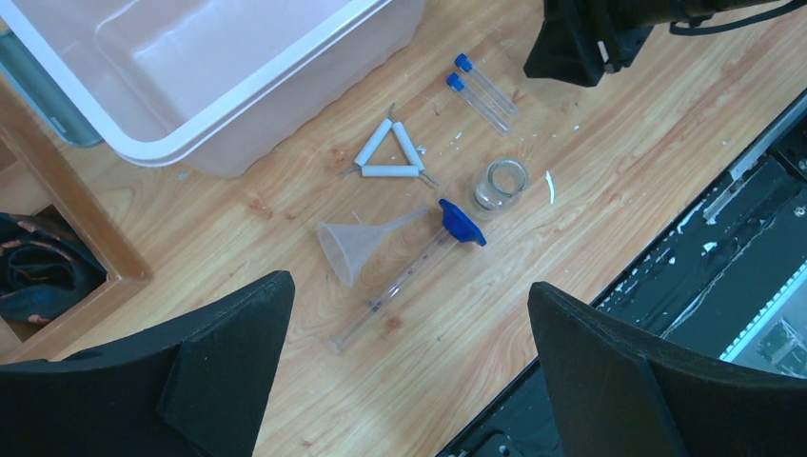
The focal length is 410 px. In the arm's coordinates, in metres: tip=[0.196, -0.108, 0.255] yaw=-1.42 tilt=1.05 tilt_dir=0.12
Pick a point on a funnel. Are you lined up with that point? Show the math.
Funnel: pixel (348, 242)
Spot straight below the gripper: (398, 297)
Gap right in the image ≈ -0.046 m
Gap up in the image ≈ 0.045 m
Image right, in the arm's axes = (cos(yaw), sin(yaw)) = (cos(-1.42), sin(-1.42)) = (0.150, -0.989)
Image up, in the arm's axes = (-sin(yaw), cos(yaw)) = (0.989, 0.150)
Move = gap right · image right + gap up · image up = -0.046 · (0.150, -0.989) + 0.045 · (0.989, 0.150) = (0.038, 0.052) m
Goal = tip + move = (0.196, -0.108) + (0.038, 0.052) = (0.234, -0.056) m
Distance to move = √(0.038² + 0.052²) = 0.064 m
Lined up (within 0.02 m)? 0.064 ≥ 0.02, so no
